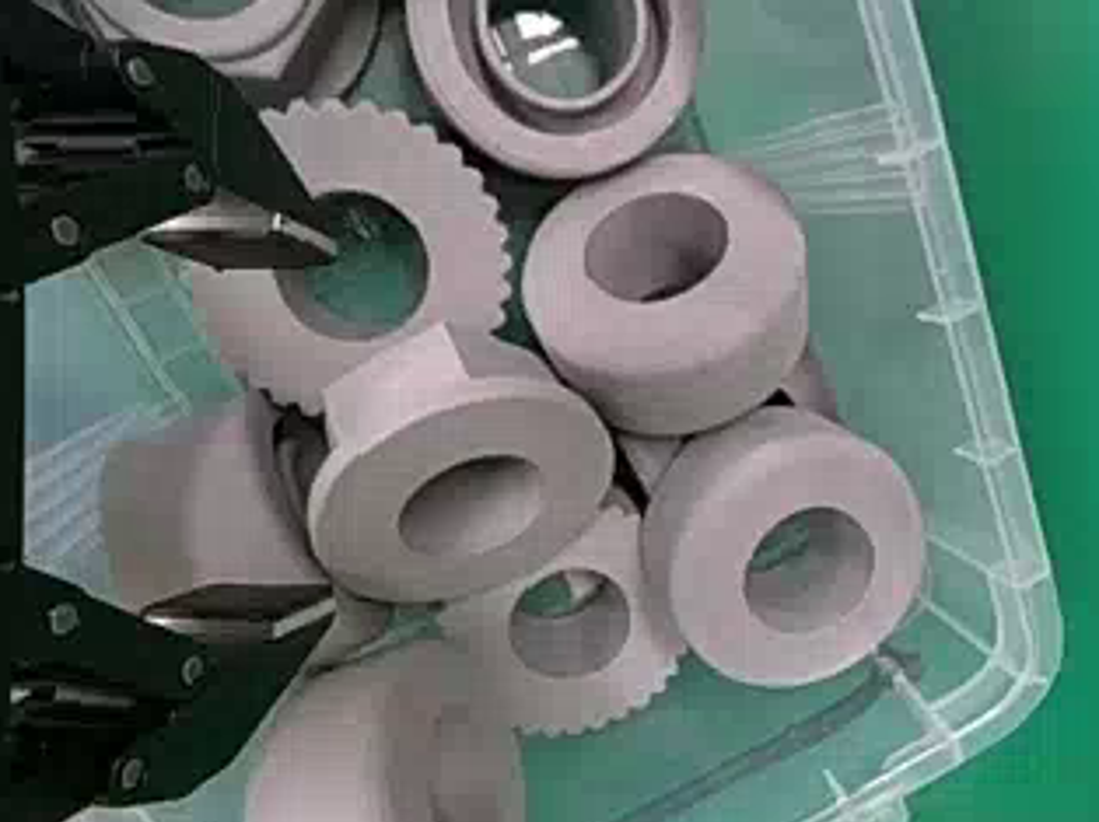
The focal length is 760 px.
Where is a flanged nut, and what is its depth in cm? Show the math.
Location: (449, 536)
Edge pixels: (323, 463), (610, 463)
Span in pixels = 610 - 323 = 287 px
Physical span: about 9.0 cm
Depth = focal length * physical span / span in pixels = 760 * 9.0 / 287 = 23.8 cm
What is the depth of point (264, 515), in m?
0.22
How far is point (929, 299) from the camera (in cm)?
21.6
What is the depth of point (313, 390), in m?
0.25
